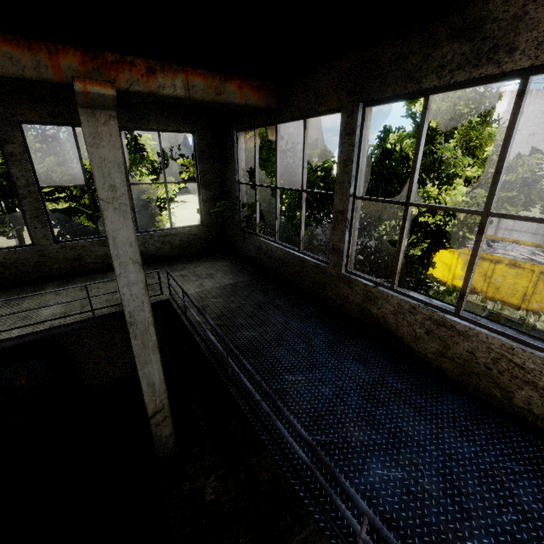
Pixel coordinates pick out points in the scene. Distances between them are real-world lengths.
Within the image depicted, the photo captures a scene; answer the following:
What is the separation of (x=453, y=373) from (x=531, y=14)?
12.4 ft

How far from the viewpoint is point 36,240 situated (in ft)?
20.9

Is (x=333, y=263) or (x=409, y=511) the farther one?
(x=333, y=263)

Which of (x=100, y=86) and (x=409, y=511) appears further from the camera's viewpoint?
(x=100, y=86)

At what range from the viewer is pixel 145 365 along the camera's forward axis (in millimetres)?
5602

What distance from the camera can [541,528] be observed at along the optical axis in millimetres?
2209

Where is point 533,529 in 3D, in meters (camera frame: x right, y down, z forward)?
(2.11, 2.08, 2.20)

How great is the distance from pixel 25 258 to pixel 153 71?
5273 mm

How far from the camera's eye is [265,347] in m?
4.38

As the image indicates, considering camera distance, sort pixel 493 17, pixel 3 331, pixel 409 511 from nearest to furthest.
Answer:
pixel 409 511 < pixel 493 17 < pixel 3 331

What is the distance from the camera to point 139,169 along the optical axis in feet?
36.0

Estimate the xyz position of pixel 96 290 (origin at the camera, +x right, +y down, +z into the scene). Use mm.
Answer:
(-4079, 425, 6320)

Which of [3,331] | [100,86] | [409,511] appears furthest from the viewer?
[3,331]

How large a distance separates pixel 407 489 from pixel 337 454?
0.65 meters

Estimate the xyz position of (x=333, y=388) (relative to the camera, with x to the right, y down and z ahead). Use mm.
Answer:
(809, 1534, 3570)

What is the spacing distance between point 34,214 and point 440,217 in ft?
35.6

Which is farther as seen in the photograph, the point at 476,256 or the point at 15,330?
the point at 15,330

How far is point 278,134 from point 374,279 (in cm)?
363

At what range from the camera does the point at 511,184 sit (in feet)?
84.7

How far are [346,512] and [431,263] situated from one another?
20.4 ft

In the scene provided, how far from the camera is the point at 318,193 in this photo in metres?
5.08

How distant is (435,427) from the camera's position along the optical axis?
3.05m

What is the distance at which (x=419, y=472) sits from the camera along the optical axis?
2.61 meters
